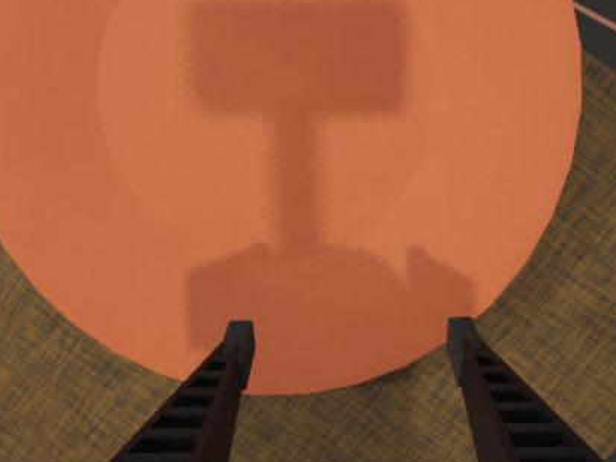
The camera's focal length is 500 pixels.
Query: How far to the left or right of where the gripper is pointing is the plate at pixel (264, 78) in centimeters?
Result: left by 3.5
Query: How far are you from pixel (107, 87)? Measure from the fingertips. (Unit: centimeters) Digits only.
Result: 15.3
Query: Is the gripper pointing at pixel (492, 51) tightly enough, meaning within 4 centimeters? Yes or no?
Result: no
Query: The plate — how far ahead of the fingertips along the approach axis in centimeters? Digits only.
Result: 9.9
